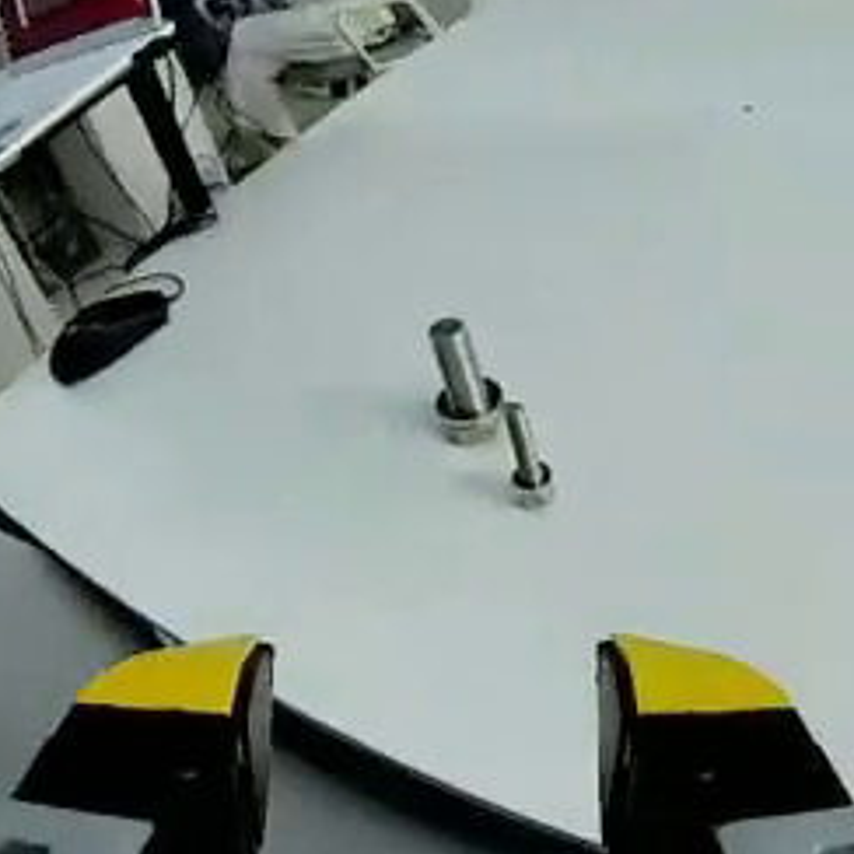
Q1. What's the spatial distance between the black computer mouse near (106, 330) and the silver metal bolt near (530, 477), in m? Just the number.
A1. 0.374

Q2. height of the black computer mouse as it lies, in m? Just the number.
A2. 0.027

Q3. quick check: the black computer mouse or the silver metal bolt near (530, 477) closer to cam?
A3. silver metal bolt

